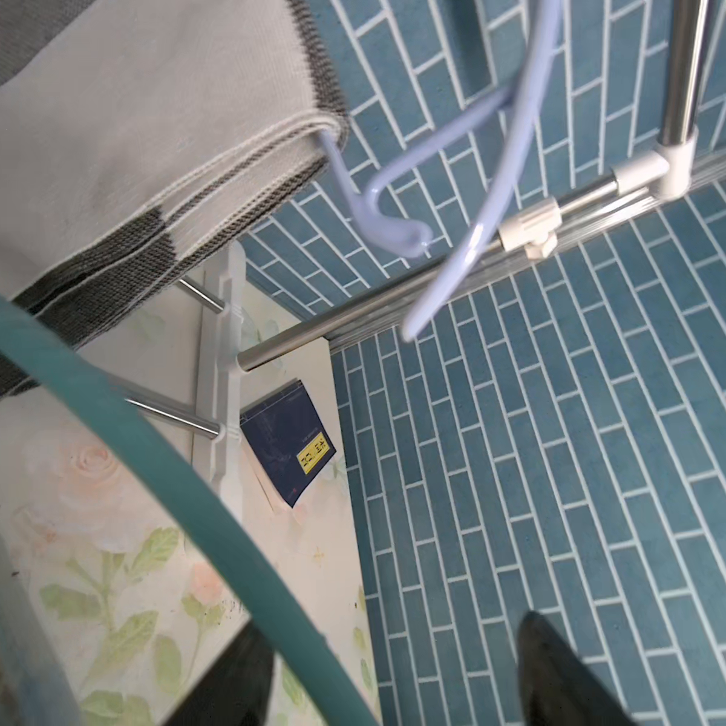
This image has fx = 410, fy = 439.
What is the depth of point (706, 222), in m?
0.613
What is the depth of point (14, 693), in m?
0.252
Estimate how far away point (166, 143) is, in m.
0.150
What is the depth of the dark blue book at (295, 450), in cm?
58.2
